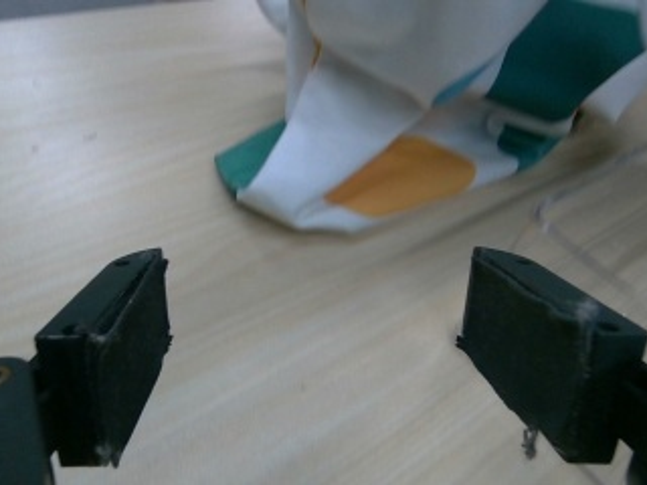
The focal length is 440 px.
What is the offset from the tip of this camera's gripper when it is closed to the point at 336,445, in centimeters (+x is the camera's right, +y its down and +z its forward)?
(0.5, 7.1, 5.5)

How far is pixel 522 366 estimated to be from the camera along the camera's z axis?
83 millimetres

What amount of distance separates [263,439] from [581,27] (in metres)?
0.261

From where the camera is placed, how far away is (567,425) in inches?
2.89

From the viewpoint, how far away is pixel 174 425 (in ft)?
0.521

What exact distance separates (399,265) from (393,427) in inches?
3.49

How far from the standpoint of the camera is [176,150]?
0.271 metres

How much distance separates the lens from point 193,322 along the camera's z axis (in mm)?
190

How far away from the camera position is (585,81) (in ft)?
0.877

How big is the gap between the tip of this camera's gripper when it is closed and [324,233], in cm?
13.3

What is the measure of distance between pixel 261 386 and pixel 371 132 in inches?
5.30

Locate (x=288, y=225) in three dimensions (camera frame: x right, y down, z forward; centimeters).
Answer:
(-2.0, -1.0, 24.4)

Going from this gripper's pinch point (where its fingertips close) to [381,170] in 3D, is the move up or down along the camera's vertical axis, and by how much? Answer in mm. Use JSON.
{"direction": "up", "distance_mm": 47}

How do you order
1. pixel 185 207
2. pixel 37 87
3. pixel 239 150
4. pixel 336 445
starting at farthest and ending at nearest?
pixel 37 87 > pixel 239 150 > pixel 185 207 > pixel 336 445

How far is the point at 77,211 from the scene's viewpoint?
0.220 metres

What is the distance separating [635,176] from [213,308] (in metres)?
0.342

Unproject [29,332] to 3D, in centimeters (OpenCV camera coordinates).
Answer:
(-12.2, 3.8, 17.0)

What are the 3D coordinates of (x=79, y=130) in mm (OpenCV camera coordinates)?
(-156, -72, 266)

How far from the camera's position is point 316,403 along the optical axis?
0.177 m

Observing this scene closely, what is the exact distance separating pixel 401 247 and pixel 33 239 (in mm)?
192

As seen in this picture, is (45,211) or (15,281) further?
(45,211)

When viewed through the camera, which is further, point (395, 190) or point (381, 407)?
point (395, 190)

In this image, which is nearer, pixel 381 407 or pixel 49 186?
pixel 381 407

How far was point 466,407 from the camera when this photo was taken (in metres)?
0.191

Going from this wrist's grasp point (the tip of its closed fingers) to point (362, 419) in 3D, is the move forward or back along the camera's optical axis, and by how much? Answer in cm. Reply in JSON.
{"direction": "forward", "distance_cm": 6.4}

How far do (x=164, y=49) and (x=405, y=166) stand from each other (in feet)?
0.790

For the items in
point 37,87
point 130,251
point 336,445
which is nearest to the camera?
point 336,445
